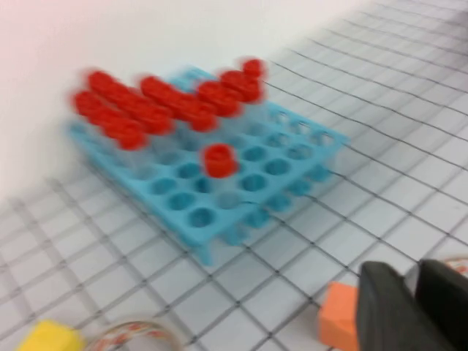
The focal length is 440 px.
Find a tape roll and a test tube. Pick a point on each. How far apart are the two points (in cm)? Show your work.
Tape roll: pixel (129, 329), depth ≈ 36.7 cm
Test tube: pixel (220, 162), depth ≈ 37.2 cm
Offset across the image ≈ 15.6 cm
Depth offset = 37.2 - 36.7 = 0.5 cm
Straight-line distance = √(offset across the image² + depth offset²) = √(15.6² + 0.5²) = 15.6 cm
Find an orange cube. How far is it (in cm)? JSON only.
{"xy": [337, 314], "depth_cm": 33.0}
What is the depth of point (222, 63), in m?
0.647
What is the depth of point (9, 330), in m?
0.392
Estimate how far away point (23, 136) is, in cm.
50.8
